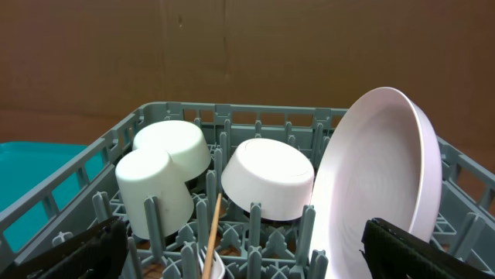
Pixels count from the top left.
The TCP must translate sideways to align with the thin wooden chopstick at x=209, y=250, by 0.036 m left.
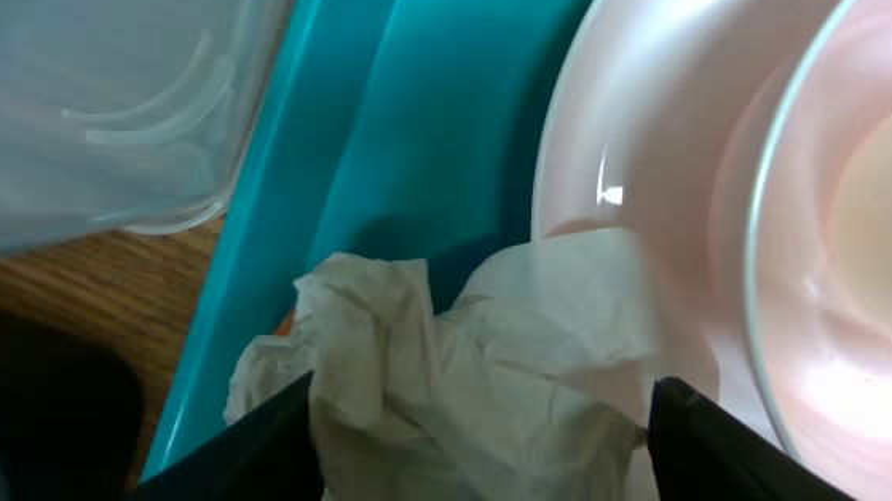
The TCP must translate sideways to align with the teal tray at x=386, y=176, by 0.026 m left.
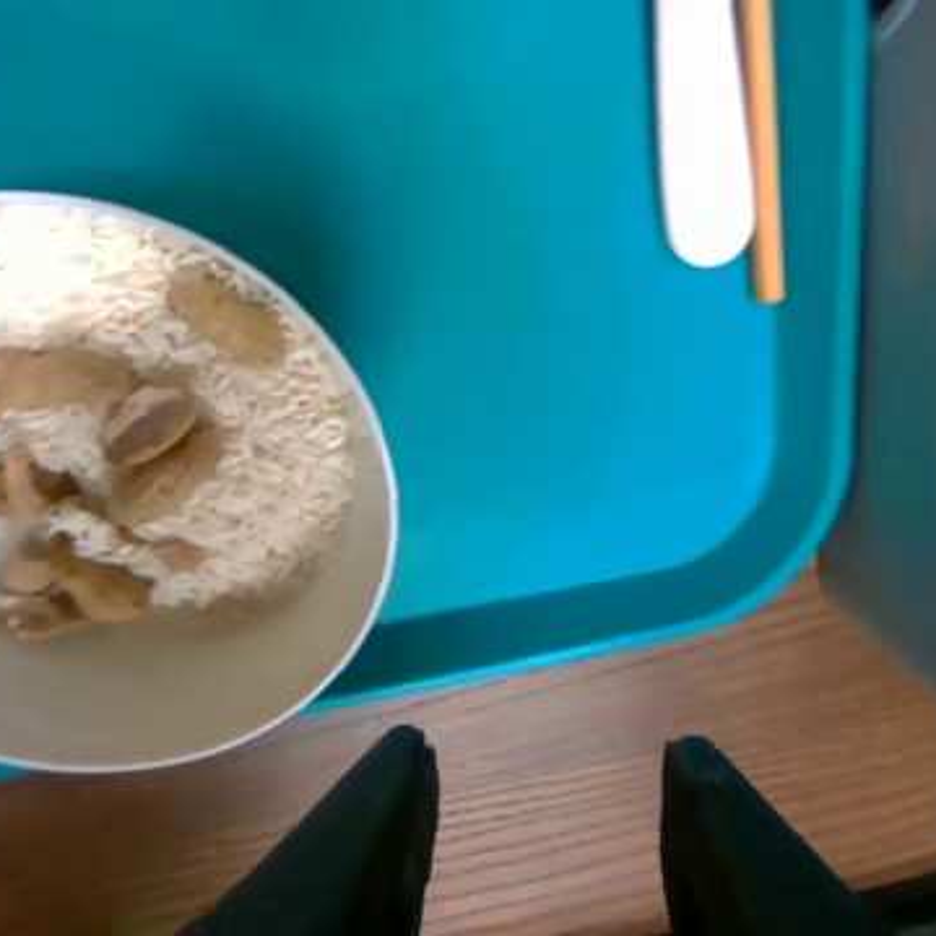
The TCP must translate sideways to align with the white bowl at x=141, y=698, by 0.092 m left.
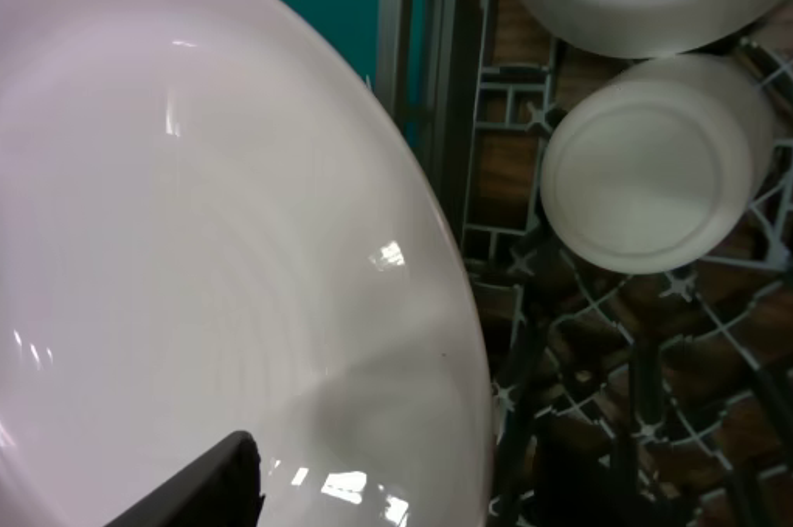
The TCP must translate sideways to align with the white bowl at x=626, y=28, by 0.082 m right.
